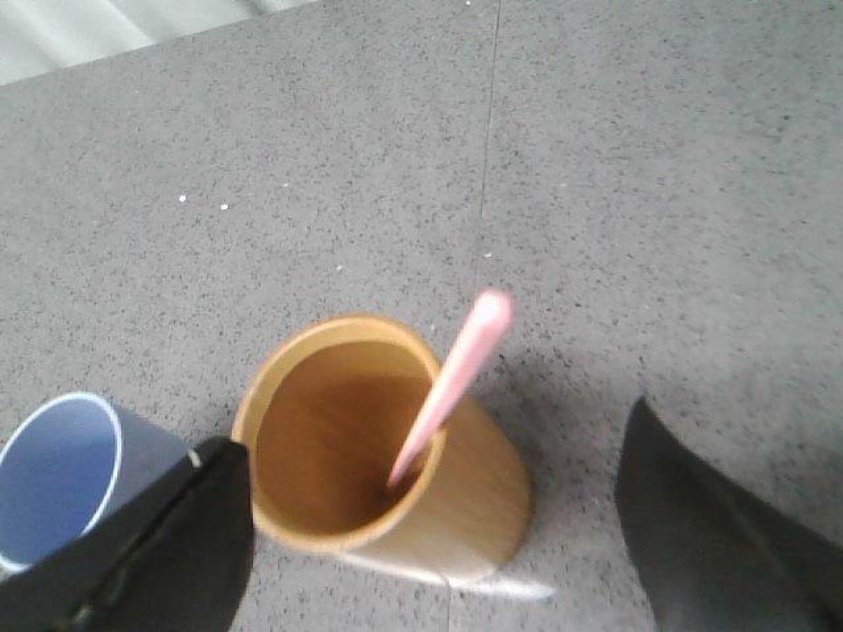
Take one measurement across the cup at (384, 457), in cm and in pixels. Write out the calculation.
Actual size ≈ 7.7 cm
Opposite edges: (358, 563), (416, 334)
Size in the image = √((416 − 358)² + (563 − 334)²) = 236 px
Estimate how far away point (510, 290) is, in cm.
37.3
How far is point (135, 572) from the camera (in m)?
0.08
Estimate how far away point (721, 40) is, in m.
0.40
